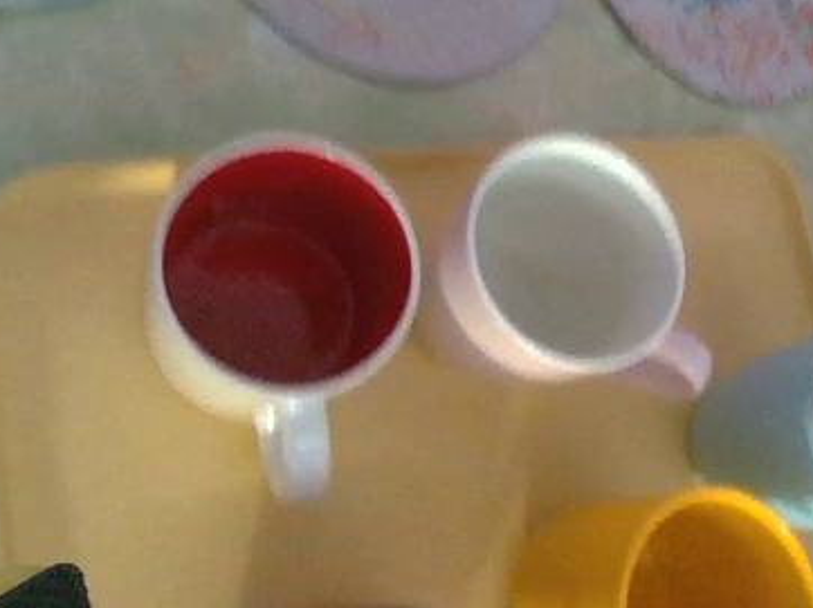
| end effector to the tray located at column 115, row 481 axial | 16.8 cm |
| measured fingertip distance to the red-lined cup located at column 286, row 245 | 27.6 cm |
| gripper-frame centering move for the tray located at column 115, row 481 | 14.3 cm to the left, 14.2 cm down |
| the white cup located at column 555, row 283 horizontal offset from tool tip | 1.6 cm to the right |
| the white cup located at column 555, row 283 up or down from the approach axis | down |
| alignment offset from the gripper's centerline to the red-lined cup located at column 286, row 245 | 9.3 cm to the left, 8.6 cm down |
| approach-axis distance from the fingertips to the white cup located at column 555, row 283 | 25.9 cm |
